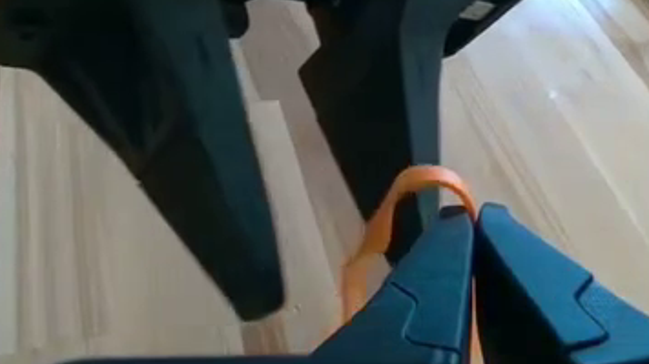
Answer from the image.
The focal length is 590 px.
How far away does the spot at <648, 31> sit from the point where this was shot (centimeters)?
Approximately 44.0 cm
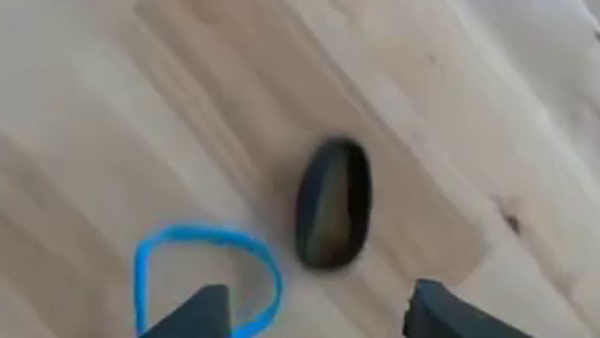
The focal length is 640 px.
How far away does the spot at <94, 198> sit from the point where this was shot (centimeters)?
Approximately 22.8 cm
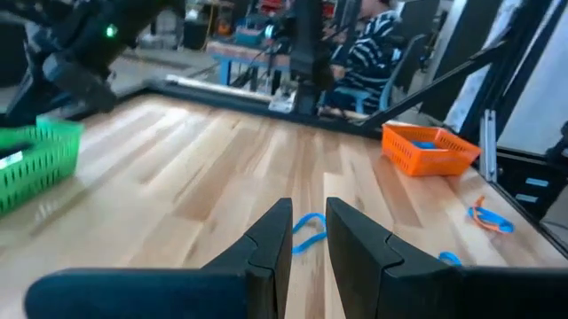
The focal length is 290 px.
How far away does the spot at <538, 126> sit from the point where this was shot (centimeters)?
Approximately 231.5 cm
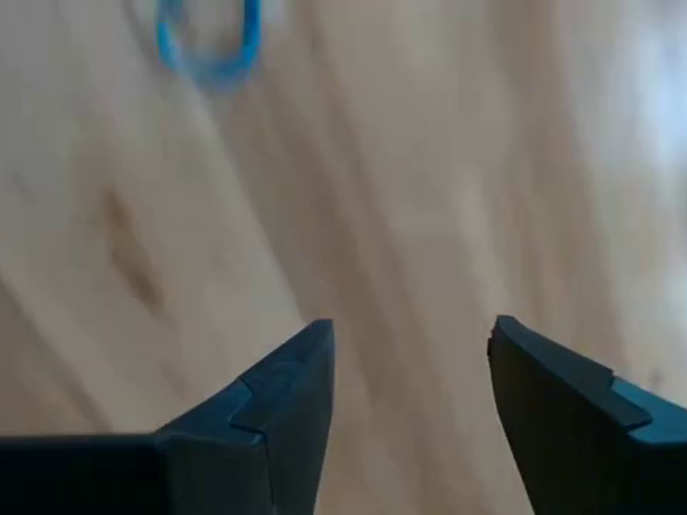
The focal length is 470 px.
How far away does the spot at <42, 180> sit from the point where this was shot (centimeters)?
Approximately 17.4 cm
